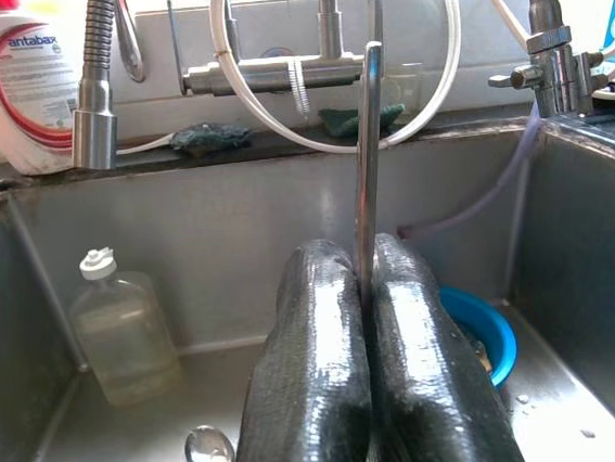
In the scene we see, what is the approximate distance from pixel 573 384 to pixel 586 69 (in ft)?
0.94

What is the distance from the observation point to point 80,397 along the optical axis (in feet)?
1.44

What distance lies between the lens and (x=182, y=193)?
0.41 m

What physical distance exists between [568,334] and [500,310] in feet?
0.31

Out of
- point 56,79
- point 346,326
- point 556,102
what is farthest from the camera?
point 56,79

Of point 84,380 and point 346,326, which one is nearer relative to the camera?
point 346,326

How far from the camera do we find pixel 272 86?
0.39 meters

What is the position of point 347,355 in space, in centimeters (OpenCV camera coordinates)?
(0.6, 1.8, 6.0)

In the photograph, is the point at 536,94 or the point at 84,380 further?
the point at 84,380

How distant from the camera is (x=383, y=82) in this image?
415mm

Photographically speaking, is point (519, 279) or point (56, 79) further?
point (519, 279)

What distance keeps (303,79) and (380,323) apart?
357 mm

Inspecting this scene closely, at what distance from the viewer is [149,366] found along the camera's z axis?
0.42 metres

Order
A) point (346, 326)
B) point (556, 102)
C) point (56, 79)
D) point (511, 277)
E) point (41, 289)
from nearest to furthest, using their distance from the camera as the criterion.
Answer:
point (346, 326)
point (556, 102)
point (56, 79)
point (41, 289)
point (511, 277)

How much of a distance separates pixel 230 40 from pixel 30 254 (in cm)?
27.5

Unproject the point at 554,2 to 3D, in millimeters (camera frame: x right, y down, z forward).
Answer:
(146, -135, 248)

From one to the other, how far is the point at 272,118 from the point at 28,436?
35.1 centimetres

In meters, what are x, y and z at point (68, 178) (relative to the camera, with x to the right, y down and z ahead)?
(-0.218, -0.048, 0.399)

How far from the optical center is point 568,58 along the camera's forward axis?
0.826 feet

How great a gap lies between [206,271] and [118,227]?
3.74 inches

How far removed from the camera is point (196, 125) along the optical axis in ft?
1.39

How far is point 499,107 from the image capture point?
1.506 ft

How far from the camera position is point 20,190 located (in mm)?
396
